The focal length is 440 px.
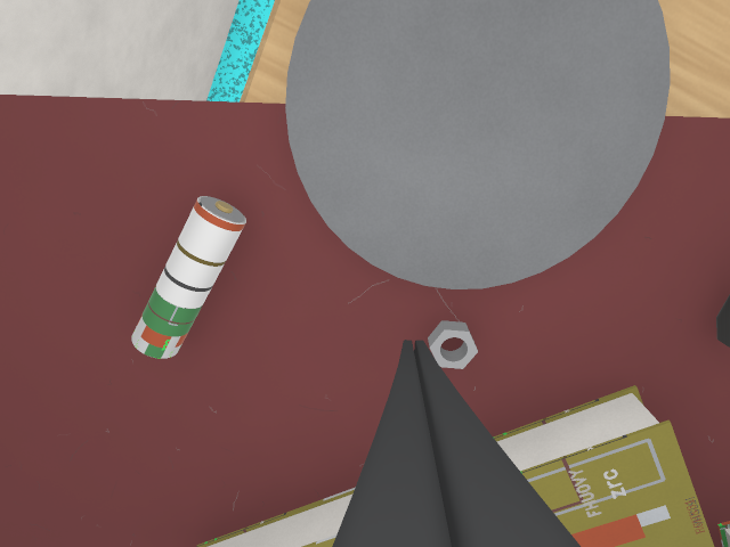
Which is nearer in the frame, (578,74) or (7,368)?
(578,74)

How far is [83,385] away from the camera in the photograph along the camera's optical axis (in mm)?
152

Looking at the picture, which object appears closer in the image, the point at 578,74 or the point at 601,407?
the point at 578,74

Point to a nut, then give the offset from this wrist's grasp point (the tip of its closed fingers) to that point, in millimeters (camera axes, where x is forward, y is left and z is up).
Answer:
[456, 354], offset (18, -16, -2)

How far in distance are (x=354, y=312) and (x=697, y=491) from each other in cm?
13.7

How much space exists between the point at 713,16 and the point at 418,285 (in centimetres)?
10.1

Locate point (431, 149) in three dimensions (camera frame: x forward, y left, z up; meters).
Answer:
(0.118, -0.018, 0.033)

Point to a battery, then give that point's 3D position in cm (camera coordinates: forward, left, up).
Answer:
(188, 277), at (12.2, 4.9, -0.1)

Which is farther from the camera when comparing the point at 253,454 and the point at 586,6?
the point at 253,454

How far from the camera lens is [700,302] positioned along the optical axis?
13.2 centimetres

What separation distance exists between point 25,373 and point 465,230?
0.512 ft

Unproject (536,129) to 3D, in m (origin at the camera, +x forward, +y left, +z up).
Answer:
(0.115, -0.045, 0.038)

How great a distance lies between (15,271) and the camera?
0.14 m

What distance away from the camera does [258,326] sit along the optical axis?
142 mm

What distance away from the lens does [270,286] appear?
0.14m

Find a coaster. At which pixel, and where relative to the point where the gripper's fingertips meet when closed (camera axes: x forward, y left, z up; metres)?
(475, 128), offset (-0.005, -0.016, 0.062)

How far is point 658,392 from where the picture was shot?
5.59 inches

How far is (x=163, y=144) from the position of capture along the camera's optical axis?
4.91 inches

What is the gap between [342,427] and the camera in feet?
0.50

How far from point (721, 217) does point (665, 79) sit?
0.143ft
